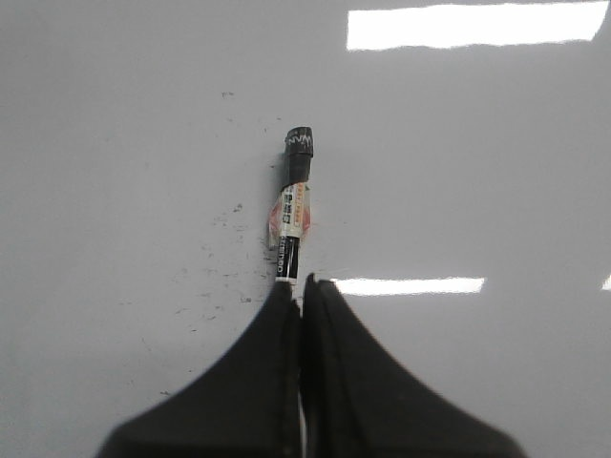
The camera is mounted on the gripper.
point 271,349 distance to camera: 0.085 m
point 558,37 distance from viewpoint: 0.383 m
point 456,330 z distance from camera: 0.330 m
